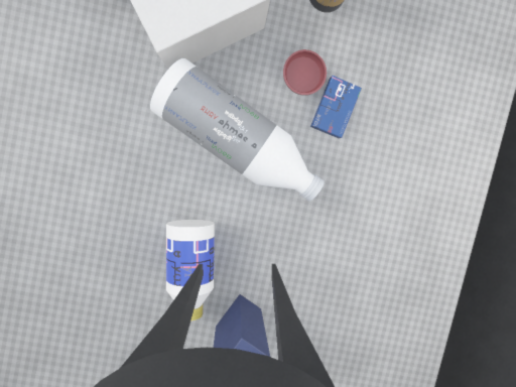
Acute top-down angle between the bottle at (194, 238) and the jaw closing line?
~89°
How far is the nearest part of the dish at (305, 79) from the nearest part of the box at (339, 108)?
~0.6 cm
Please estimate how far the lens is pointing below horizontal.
~84°
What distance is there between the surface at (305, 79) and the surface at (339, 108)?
~5.5 cm
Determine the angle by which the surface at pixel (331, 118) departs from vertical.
~90°
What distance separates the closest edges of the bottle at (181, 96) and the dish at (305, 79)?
~5.2 cm
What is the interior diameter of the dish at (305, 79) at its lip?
~4.9 cm
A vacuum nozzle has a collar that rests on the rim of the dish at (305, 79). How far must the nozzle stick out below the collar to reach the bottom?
~1.0 cm
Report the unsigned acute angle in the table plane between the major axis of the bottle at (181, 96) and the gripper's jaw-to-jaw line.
~35°
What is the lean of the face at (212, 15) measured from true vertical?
~90°
